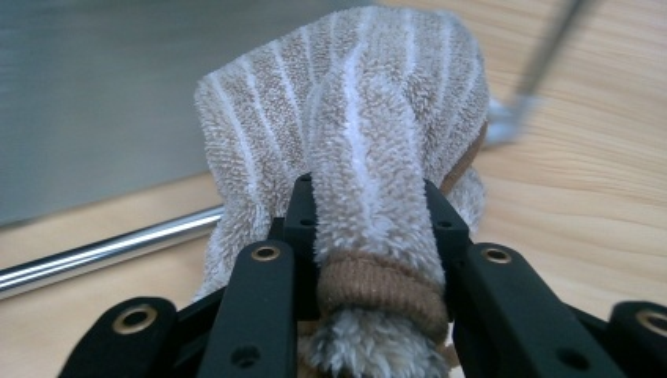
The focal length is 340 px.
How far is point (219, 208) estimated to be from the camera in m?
0.140

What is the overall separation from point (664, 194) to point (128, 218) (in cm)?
24.9

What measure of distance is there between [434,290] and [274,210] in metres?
0.054

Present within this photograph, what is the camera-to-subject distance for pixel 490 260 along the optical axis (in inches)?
2.75

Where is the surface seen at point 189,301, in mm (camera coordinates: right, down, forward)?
(-45, 36, 108)

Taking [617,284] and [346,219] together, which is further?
[617,284]

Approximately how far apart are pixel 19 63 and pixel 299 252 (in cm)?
23.9

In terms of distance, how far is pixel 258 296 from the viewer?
0.197 ft

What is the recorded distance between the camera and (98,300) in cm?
12.0

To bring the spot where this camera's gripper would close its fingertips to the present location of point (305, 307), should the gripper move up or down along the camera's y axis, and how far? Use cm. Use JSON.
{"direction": "down", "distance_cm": 2.0}

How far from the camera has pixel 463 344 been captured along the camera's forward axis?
7.0cm

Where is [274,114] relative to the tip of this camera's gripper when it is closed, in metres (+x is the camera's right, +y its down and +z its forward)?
(-0.028, -0.031, 0.001)

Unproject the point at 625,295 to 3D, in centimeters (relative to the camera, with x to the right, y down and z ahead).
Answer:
(11.3, 4.1, 13.2)

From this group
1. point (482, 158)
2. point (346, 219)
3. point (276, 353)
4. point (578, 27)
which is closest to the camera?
point (276, 353)

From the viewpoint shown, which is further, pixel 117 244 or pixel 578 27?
pixel 578 27

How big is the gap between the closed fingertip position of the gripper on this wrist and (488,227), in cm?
6.8

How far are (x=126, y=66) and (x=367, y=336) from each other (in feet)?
0.732

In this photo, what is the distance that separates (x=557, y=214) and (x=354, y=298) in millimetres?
134

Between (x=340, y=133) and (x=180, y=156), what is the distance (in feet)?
0.352

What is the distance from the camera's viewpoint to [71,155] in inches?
6.35

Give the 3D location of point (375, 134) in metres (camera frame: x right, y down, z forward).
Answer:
(0.011, -0.014, 0.087)

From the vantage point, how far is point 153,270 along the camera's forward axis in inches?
5.03

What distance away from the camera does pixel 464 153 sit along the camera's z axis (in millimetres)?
118

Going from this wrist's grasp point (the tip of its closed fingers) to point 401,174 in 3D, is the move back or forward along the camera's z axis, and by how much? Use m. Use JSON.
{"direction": "back", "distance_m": 0.031}

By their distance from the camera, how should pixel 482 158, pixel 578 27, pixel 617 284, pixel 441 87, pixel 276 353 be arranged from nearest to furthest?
pixel 276 353 → pixel 441 87 → pixel 617 284 → pixel 482 158 → pixel 578 27

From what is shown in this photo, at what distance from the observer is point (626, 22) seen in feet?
0.955

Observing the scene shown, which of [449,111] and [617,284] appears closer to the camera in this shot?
[449,111]
